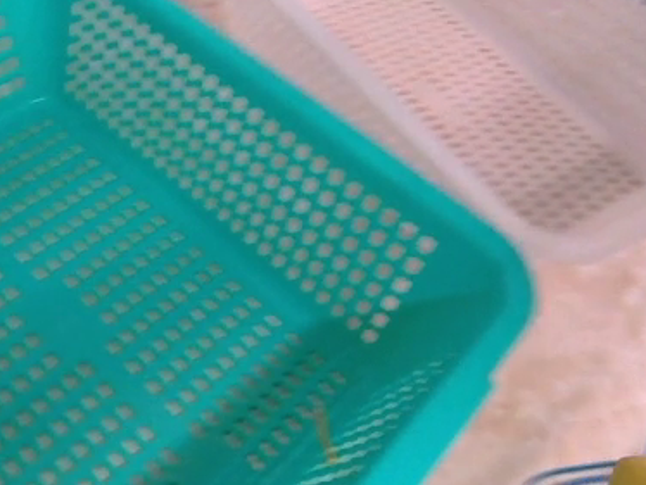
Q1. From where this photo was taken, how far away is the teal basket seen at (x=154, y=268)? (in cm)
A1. 37.1 centimetres

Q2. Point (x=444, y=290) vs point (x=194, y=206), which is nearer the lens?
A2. Point (x=444, y=290)

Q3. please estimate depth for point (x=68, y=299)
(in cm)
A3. 34.9 centimetres

